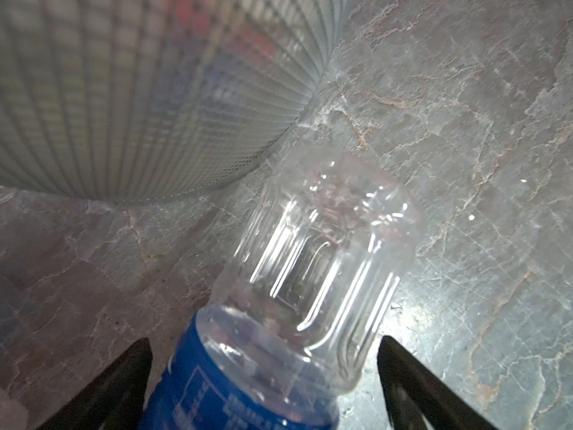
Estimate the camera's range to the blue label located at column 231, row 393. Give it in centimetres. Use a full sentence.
The range from the camera to the blue label located at column 231, row 393 is 6.5 centimetres.
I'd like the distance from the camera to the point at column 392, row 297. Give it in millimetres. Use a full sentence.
Seen from the camera, the point at column 392, row 297 lies at a depth of 138 millimetres.
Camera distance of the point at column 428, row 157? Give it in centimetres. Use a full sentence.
In camera coordinates, the point at column 428, row 157 has a depth of 14.9 centimetres.
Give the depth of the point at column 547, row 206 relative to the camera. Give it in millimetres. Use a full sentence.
The z-distance from the camera to the point at column 547, row 206 is 153 millimetres.
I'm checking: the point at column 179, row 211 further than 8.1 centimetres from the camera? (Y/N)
Y.
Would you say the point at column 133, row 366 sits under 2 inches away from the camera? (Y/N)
N.
